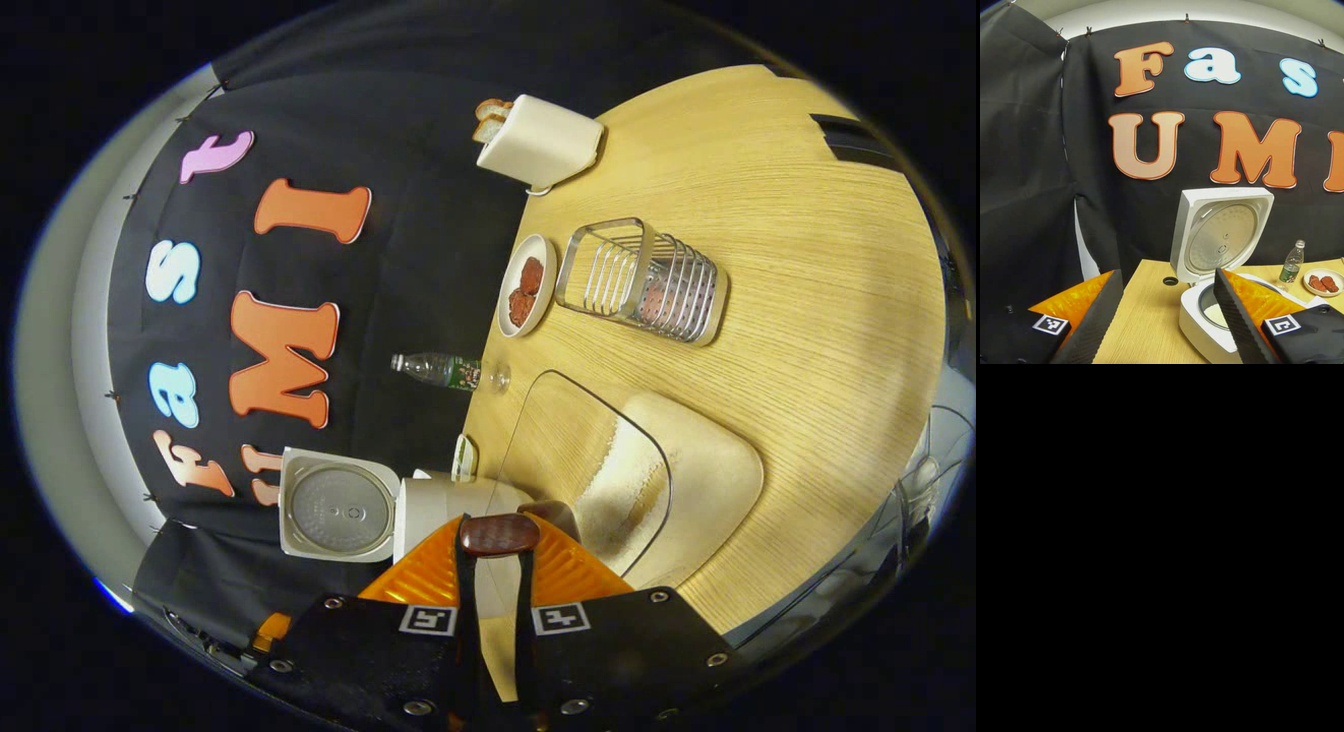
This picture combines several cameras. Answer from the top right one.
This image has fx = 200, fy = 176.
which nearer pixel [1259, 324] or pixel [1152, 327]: pixel [1259, 324]
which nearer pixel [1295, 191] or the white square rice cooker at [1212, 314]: the white square rice cooker at [1212, 314]
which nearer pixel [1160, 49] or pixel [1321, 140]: pixel [1321, 140]
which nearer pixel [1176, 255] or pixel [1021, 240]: pixel [1176, 255]
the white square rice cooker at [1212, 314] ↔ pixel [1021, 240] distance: 27.3 in
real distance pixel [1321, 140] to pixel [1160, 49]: 34.0 in
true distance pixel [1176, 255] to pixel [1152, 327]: 11.1 in
